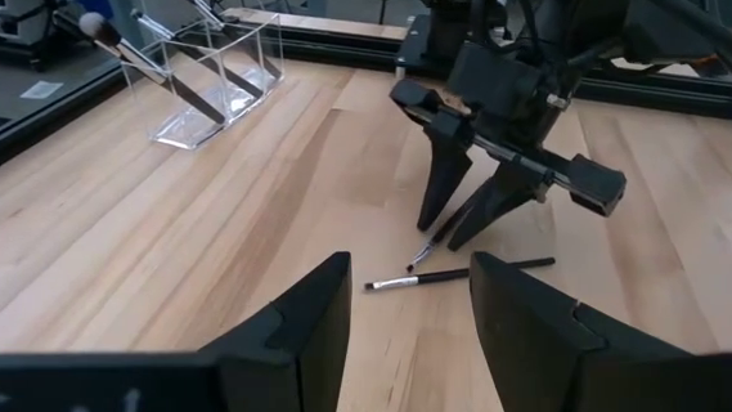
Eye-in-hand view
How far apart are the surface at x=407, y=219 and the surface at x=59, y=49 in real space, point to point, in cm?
311.9
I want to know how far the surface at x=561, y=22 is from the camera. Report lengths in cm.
25.5
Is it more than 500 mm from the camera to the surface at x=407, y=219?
No.
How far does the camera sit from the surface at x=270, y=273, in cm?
29.3
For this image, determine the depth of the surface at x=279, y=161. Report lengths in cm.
39.4
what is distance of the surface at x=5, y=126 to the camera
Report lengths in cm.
38.9
